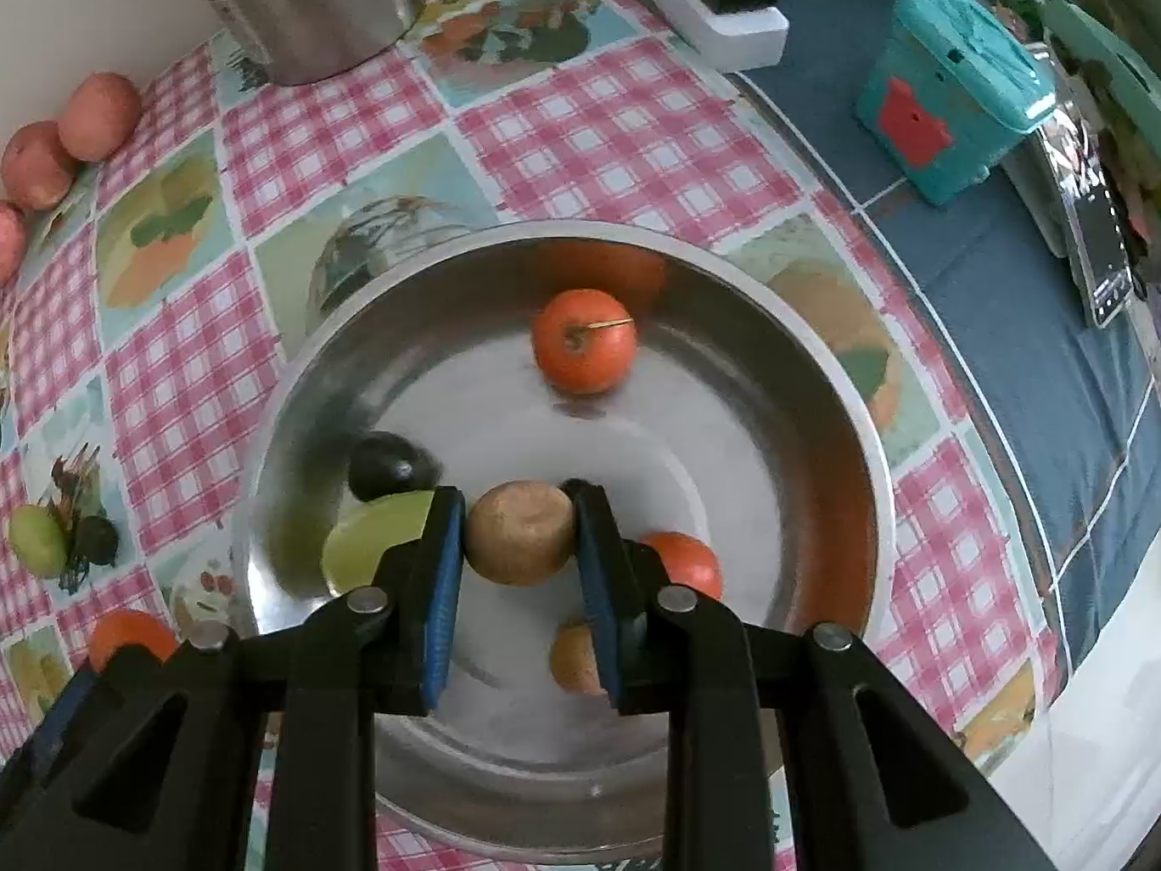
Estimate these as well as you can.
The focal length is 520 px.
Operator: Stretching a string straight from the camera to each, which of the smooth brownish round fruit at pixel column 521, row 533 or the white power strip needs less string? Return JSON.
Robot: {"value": "the smooth brownish round fruit"}
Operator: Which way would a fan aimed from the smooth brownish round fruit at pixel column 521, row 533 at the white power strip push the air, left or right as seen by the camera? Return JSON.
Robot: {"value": "right"}
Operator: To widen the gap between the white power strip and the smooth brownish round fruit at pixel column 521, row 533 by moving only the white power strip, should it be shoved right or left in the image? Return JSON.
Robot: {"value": "right"}
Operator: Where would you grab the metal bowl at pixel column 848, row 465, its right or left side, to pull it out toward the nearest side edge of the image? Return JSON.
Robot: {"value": "right"}
